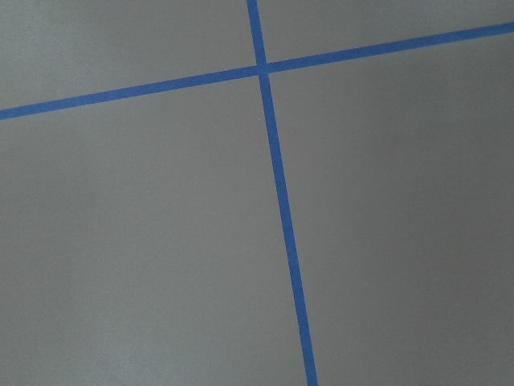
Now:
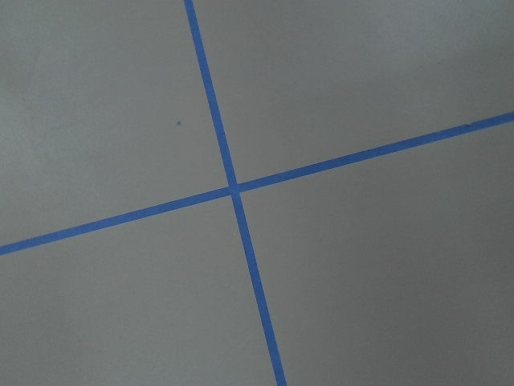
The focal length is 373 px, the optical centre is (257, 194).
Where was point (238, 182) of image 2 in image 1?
[268, 61]
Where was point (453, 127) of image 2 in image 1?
[512, 21]
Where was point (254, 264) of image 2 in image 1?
[278, 153]
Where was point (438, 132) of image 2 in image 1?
[495, 24]
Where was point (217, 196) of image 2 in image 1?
[242, 75]
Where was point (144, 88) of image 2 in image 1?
out of view
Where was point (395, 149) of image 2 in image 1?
[445, 40]
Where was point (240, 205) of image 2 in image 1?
[268, 87]
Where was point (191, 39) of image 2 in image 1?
out of view
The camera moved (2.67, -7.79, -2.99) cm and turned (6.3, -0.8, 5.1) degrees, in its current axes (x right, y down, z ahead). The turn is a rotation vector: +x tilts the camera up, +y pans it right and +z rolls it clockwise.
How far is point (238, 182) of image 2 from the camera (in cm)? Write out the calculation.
In image 1: (268, 61)
Lens distortion: small
Corrected for the turn = (268, 61) rotated by (-6.3, 0.8, -5.1) degrees = (263, 105)
Parallax in y = 105 − 182 = -77 px
Pixels from centre = 105 − 194 = -89 px
Depth = (focal length × move down − pixels from centre × move ahead) ÷ parallax = (373 × (-7.79) − (-89) × (-2.99)) ÷ (-77) = (-2905.67 − 266.11) ÷ (-77) = -3171.78 ÷ (-77) = 41.2 cm
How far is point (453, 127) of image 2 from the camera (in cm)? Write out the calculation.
In image 1: (512, 21)
Lens distortion: small
Corrected for the turn = (512, 21) rotated by (-6.3, 0.8, -5.1) degrees = (494, 46)
Parallax in y = 46 − 127 = -81 px
Pixels from centre = 46 − 194 = -148 px
Depth = (focal length × move down − pixels from centre × move ahead) ÷ parallax = (373 × (-7.79) − (-148) × (-2.99)) ÷ (-81) = (-2905.67 − 442.52) ÷ (-81) = -3348.19 ÷ (-81) = 41.3 cm
